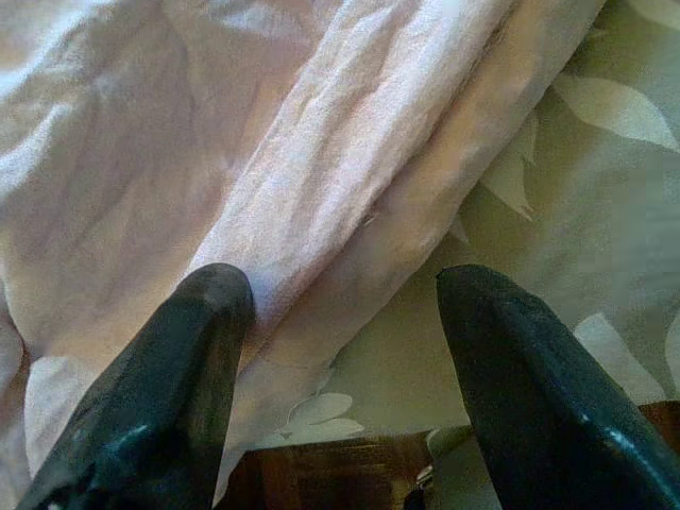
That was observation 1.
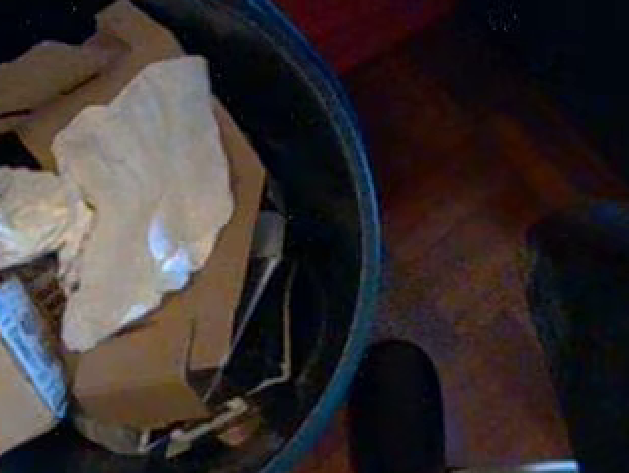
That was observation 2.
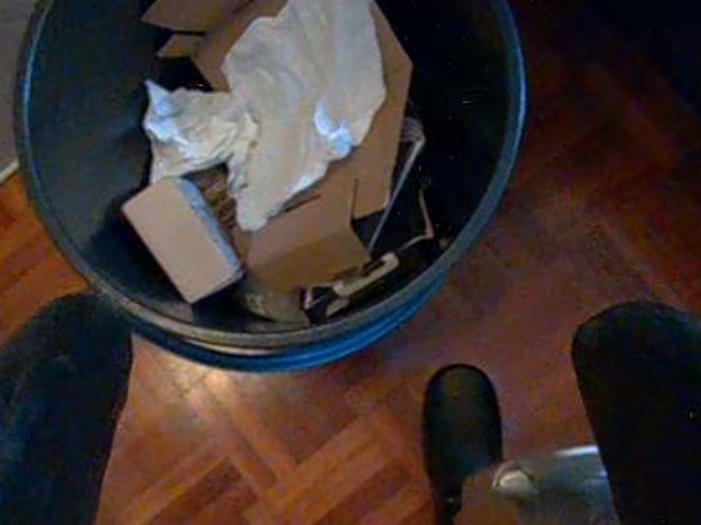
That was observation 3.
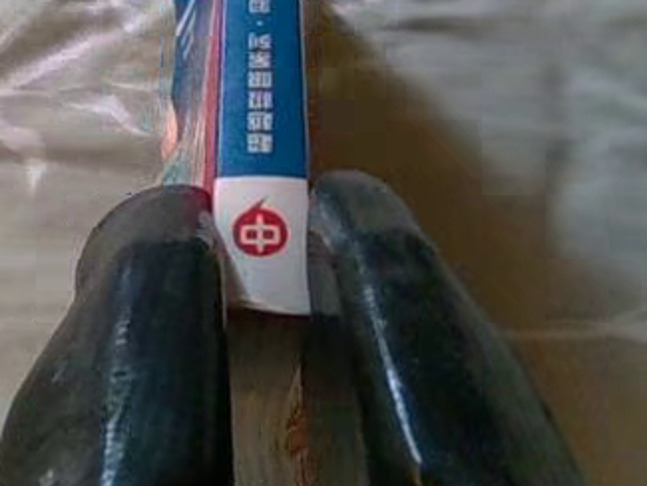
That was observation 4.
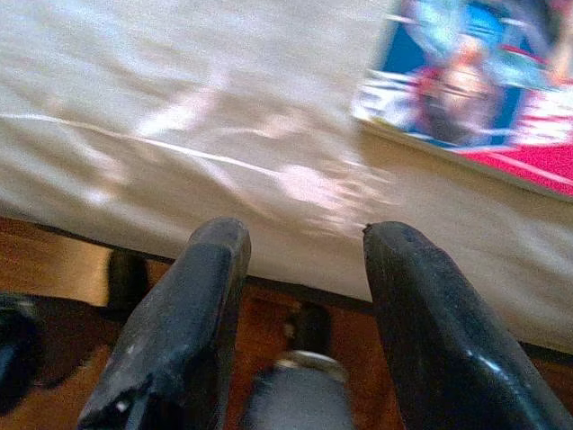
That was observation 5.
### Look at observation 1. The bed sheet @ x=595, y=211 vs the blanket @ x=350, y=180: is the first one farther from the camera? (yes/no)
Yes.

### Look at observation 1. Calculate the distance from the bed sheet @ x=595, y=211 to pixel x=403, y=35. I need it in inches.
2.9 in.

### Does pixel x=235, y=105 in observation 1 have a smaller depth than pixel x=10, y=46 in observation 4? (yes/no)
Yes.

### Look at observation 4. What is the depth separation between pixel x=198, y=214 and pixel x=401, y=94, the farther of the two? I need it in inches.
5.3 in.

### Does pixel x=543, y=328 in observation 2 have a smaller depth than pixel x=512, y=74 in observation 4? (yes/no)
Yes.

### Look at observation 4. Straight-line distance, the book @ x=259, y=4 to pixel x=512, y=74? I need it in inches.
4.6 in.

